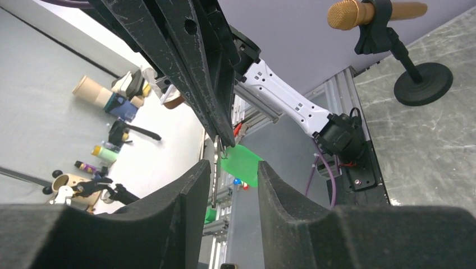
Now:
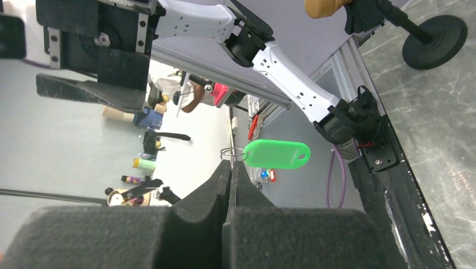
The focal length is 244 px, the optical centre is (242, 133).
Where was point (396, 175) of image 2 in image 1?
[372, 196]
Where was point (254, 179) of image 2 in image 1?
[226, 185]
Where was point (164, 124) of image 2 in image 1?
[137, 118]
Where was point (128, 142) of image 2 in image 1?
[93, 127]
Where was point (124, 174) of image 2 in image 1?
[80, 159]
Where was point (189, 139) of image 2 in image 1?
[159, 139]
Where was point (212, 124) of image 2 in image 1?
[186, 131]
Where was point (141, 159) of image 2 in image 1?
[102, 148]
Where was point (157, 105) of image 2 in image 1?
[135, 97]
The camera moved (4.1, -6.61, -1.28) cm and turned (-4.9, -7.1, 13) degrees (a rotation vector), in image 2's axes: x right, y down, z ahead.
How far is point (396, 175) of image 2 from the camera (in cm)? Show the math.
In image 1: (372, 196)
Lens distortion: small
With the camera's turn undone = (372, 196) rotated by (4.9, 7.1, -13) degrees = (421, 142)
Shift in y = 142 - 175 = -33 px
Pixels from centre = 142 - 133 = 9 px
Depth = (focal length * move down - pixels from centre * move ahead) / shift = (244 * (-6.61) - 9 * (-1.28)) / (-33) = (-1612.84 - (-11.52)) / (-33) = -1601.32 / (-33) = 48.5 cm
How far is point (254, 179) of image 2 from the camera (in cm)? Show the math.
In image 1: (226, 185)
Lens distortion: small
With the camera's turn undone = (226, 185) rotated by (4.9, 7.1, -13) degrees = (266, 163)
Shift in y = 163 - 179 = -16 px
Pixels from centre = 163 - 133 = 30 px
Depth = (focal length * move down - pixels from centre * move ahead) / shift = (244 * (-6.61) - 30 * (-1.28)) / (-16) = (-1612.84 - (-38.4)) / (-16) = -1574.44 / (-16) = 98.4 cm
